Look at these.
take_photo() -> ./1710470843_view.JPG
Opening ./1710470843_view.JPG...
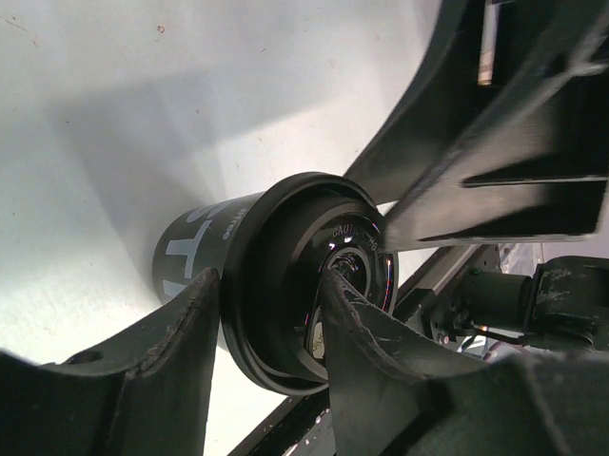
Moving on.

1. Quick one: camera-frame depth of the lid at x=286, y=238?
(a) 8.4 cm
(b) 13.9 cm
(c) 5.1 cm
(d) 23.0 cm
(b) 13.9 cm
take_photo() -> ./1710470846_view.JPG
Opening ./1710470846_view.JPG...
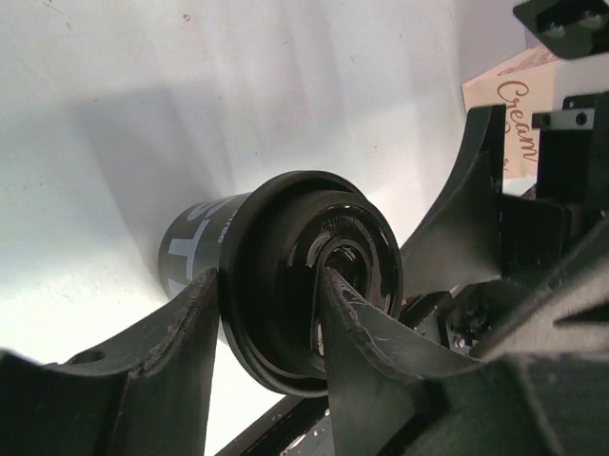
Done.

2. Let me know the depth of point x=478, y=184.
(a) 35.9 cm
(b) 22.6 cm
(b) 22.6 cm
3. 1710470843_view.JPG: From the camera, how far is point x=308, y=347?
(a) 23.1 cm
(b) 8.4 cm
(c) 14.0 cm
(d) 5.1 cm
(c) 14.0 cm
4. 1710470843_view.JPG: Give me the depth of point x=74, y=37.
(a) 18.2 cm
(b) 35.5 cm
(a) 18.2 cm
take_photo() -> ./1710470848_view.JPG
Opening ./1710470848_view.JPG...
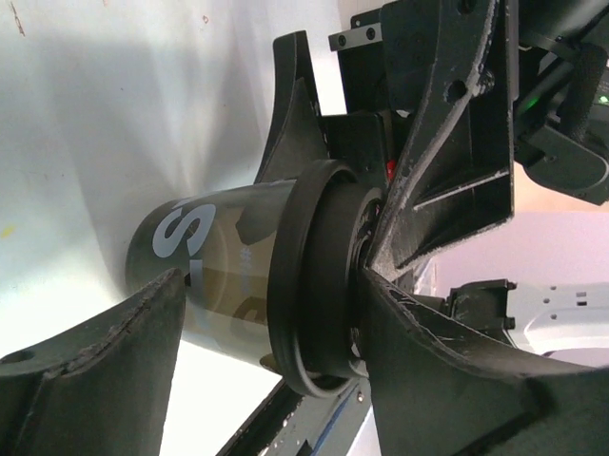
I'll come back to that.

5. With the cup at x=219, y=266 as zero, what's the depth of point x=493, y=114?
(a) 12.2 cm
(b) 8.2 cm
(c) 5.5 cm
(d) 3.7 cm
(d) 3.7 cm
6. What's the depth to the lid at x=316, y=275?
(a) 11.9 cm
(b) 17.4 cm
(a) 11.9 cm
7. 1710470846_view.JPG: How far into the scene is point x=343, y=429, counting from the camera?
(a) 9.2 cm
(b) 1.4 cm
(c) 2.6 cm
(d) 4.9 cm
(a) 9.2 cm
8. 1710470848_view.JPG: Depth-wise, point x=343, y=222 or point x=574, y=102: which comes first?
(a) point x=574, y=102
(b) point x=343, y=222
(b) point x=343, y=222
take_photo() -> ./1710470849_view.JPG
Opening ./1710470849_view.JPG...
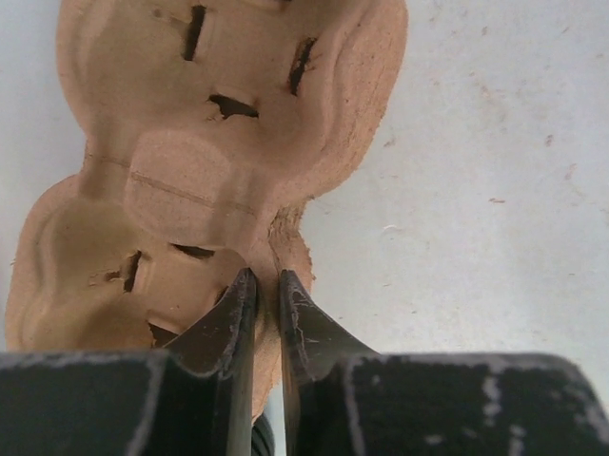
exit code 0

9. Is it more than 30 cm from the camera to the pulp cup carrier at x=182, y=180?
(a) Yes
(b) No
(b) No
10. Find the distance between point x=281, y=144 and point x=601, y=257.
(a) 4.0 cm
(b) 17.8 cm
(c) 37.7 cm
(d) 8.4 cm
(b) 17.8 cm
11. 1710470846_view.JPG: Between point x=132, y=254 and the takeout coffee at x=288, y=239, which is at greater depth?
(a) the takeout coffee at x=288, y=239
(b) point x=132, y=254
(b) point x=132, y=254
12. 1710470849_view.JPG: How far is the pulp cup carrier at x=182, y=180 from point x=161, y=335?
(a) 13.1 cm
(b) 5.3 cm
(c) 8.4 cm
(c) 8.4 cm
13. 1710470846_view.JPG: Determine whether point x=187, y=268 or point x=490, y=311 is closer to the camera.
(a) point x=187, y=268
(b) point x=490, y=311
(a) point x=187, y=268
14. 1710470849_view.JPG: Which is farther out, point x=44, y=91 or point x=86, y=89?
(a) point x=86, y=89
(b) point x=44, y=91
(b) point x=44, y=91
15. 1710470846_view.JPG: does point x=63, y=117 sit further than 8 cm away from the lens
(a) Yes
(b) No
(a) Yes
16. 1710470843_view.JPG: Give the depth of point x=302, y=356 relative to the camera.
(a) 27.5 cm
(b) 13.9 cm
(b) 13.9 cm
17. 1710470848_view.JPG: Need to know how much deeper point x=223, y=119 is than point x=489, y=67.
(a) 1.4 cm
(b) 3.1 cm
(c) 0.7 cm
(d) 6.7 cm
(d) 6.7 cm
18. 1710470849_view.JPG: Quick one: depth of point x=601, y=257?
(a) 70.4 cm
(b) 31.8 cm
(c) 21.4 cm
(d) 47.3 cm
(c) 21.4 cm
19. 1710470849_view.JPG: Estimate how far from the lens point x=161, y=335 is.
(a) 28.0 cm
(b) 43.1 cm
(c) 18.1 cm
(c) 18.1 cm
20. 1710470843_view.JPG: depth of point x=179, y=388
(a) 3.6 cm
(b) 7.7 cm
(b) 7.7 cm
